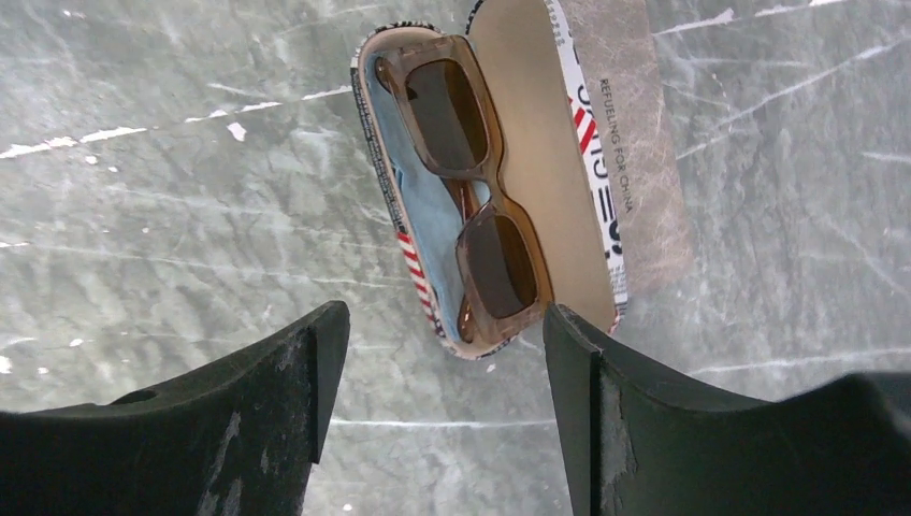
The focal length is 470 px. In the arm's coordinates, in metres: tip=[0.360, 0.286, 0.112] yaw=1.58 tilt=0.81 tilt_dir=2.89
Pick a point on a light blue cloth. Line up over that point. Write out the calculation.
Light blue cloth: pixel (434, 217)
Where the gripper would land: (411, 282)
Offset right in the image ≈ 0.009 m
Offset up in the image ≈ 0.030 m
Image right, in the arm's axes = (cos(yaw), sin(yaw)) = (cos(1.58), sin(1.58)) = (-0.009, 1.000)
Image up, in the arm's axes = (-sin(yaw), cos(yaw)) = (-1.000, -0.009)
Move = offset right · image right + offset up · image up = 0.009 · (-0.009, 1.000) + 0.030 · (-1.000, -0.009) = (-0.030, 0.009) m
Target = tip + move = (0.360, 0.286) + (-0.030, 0.009) = (0.330, 0.295) m
Distance to move = √((-0.030)² + 0.009²) = 0.031 m
Lined up before moving (within 0.02 m)? 0.031 ≥ 0.02, so no
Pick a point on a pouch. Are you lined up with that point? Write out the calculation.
Pouch: pixel (517, 32)
Where the gripper would land: (411, 282)
Offset right in the image ≈ 0.040 m
Offset up in the image ≈ 0.107 m
Image right, in the arm's axes = (cos(yaw), sin(yaw)) = (cos(1.58), sin(1.58)) = (-0.009, 1.000)
Image up, in the arm's axes = (-sin(yaw), cos(yaw)) = (-1.000, -0.009)
Move = offset right · image right + offset up · image up = 0.040 · (-0.009, 1.000) + 0.107 · (-1.000, -0.009) = (-0.107, 0.039) m
Target = tip + move = (0.360, 0.286) + (-0.107, 0.039) = (0.253, 0.325) m
Distance to move = √((-0.107)² + 0.039²) = 0.114 m
Lined up (within 0.02 m)? 0.114 ≥ 0.02, so no
